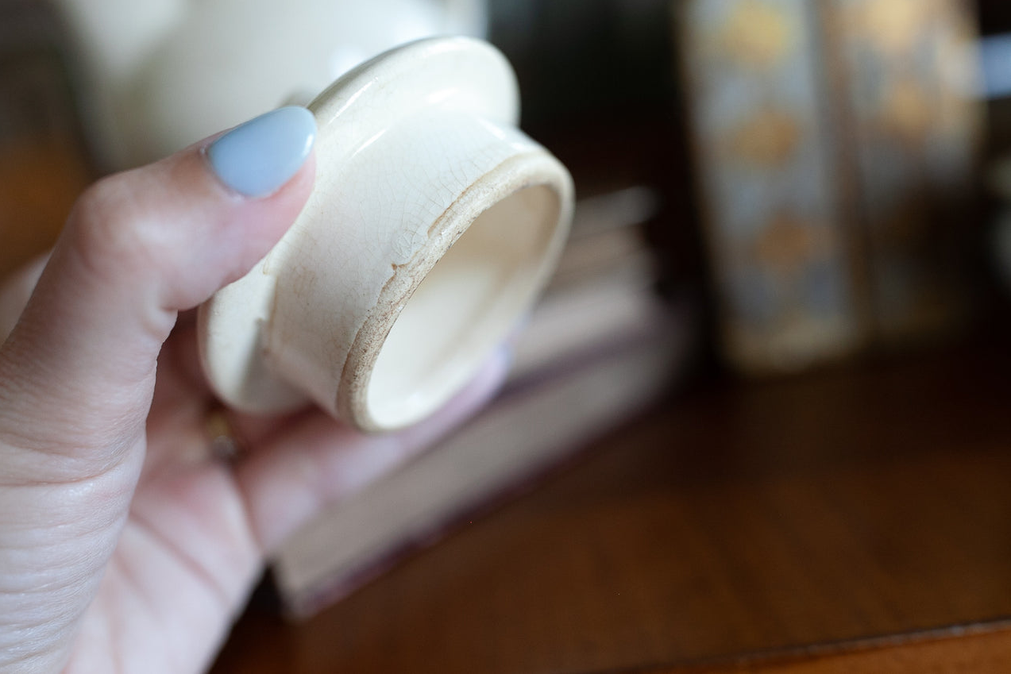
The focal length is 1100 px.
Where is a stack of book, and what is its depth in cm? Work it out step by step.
Position in the image: (526, 421)
Opposite edges: (289, 617), (654, 275)
Size in pixels = √((654 - 289)² + (617 - 275)²) = 500 px
Physical size ≈ 12.0 cm
Depth = focal length · physical size / size in pixels = 1100 · 12.0 / 500 = 26.4 cm
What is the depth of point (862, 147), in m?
0.289
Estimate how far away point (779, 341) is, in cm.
29.7
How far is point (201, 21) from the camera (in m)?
0.232
